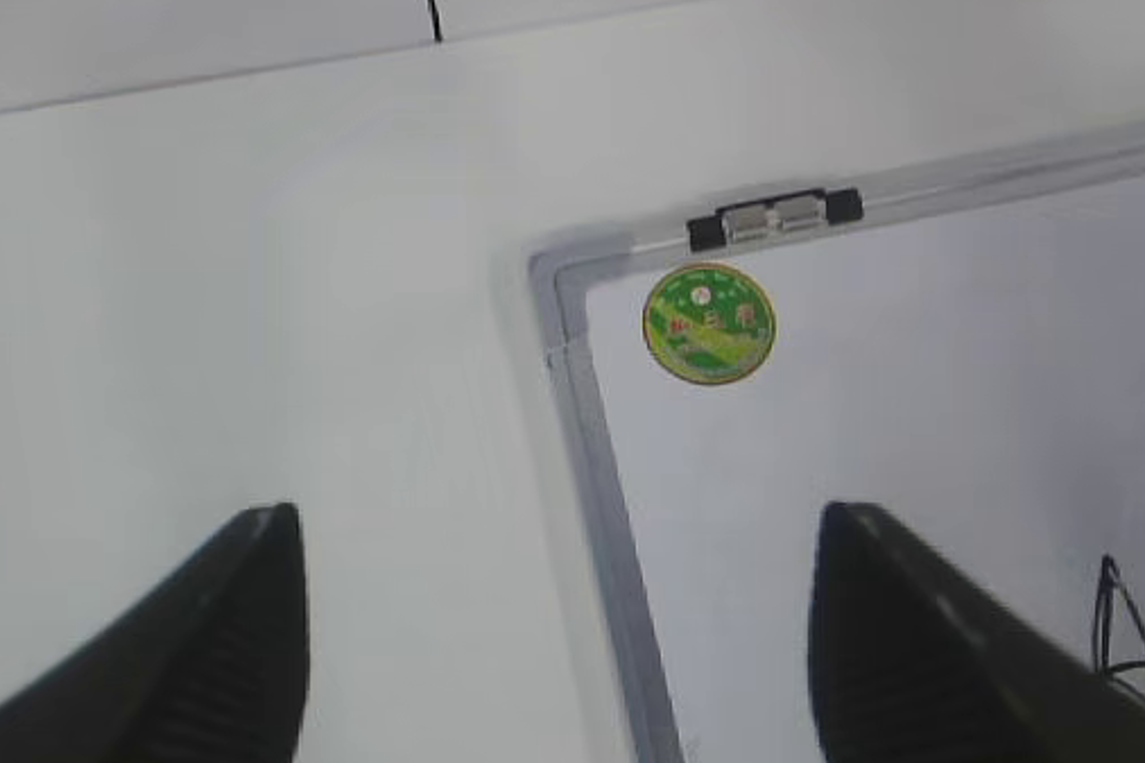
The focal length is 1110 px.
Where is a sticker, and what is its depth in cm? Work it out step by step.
Location: (709, 320)
Endpoints: (643, 324), (775, 324)
Apparent size = 775 − 643 = 132 px
Actual size ≈ 5.3 cm
Depth = focal length × actual size ÷ apparent size = 1110 × 5.3 ÷ 132 = 44.6 cm
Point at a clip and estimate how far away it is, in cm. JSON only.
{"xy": [777, 216], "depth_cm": 46.8}
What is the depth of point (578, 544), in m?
0.43
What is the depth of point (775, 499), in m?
0.42
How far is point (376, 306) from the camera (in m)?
0.47
